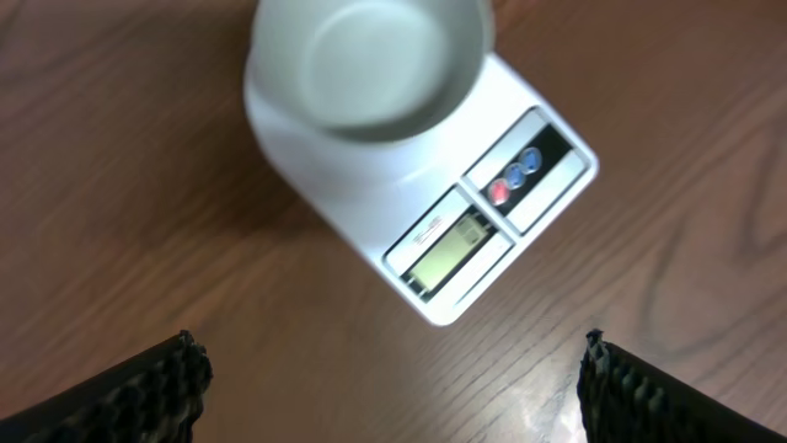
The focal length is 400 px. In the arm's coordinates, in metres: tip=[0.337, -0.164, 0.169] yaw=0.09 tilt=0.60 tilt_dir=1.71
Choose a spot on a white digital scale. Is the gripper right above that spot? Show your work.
White digital scale: at (440, 201)
Spot straight below the gripper: (403, 310)
Gap right in the image ≈ 0.023 m
Gap up in the image ≈ 0.070 m
Image right, in the arm's axes = (cos(yaw), sin(yaw)) = (cos(0.09), sin(0.09)) = (0.996, 0.090)
Image up, in the arm's axes = (-sin(yaw), cos(yaw)) = (-0.090, 0.996)
Move = gap right * image right + gap up * image up = 0.023 * (0.996, 0.090) + 0.070 * (-0.090, 0.996) = (0.017, 0.072) m
New position = tip + move = (0.337, -0.164) + (0.017, 0.072) = (0.354, -0.092) m
Length of the move = sqrt(0.017^2 + 0.072^2) = 0.074 m
Lined up (within 0.02 m)? 0.074 >= 0.02, so no
